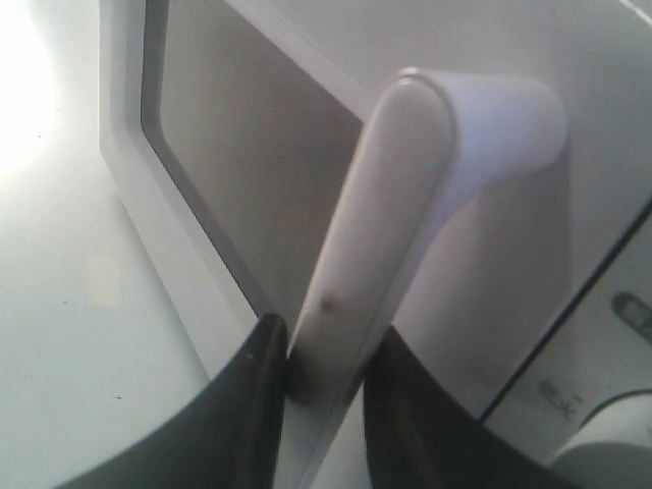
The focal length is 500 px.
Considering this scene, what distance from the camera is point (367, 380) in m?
0.087

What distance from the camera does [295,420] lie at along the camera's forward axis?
7.4cm

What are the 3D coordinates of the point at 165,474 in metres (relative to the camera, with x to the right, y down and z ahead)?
(-0.018, 0.029, 0.058)

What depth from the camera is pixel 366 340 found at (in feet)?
0.313

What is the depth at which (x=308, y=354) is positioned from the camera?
9.6 centimetres

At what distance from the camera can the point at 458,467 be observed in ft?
0.204

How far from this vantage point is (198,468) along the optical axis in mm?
60

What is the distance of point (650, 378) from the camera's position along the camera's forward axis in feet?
0.304

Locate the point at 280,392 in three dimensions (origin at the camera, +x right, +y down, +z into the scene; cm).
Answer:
(-0.7, 2.8, 8.2)

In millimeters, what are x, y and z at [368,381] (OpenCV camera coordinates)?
(7, 27, 87)

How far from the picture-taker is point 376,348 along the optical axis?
98 mm

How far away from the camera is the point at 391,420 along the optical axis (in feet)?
0.247
